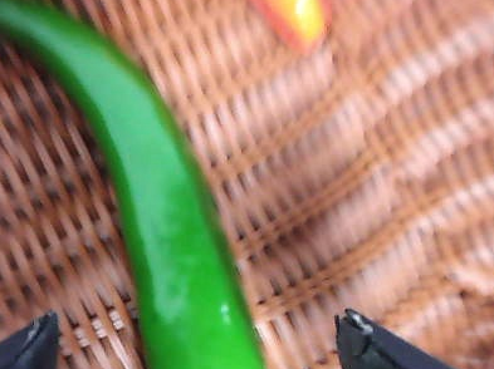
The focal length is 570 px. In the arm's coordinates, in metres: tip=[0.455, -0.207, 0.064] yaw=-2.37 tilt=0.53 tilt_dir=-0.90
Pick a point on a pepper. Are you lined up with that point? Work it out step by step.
Pepper: pixel (167, 254)
Where the gripper would land: (200, 330)
Gap right in the picture ≈ -0.007 m
Gap up in the picture ≈ 0.018 m
Picture right, in the arm's axes = (cos(yaw), sin(yaw)) = (cos(-2.37), sin(-2.37)) = (-0.717, -0.697)
Picture up, in the arm's axes = (-sin(yaw), cos(yaw)) = (0.697, -0.717)
Move = gap right × picture right + gap up × picture up = -0.007 × (-0.717, -0.697) + 0.018 × (0.697, -0.717) = (0.018, -0.008) m
New position = tip + move = (0.455, -0.207) + (0.018, -0.008) = (0.473, -0.215) m
Length of the move = √(0.018² + (-0.008)²) = 0.01970 m
Lined up (within 0.02 m)? 0.01970 < 0.02, so yes
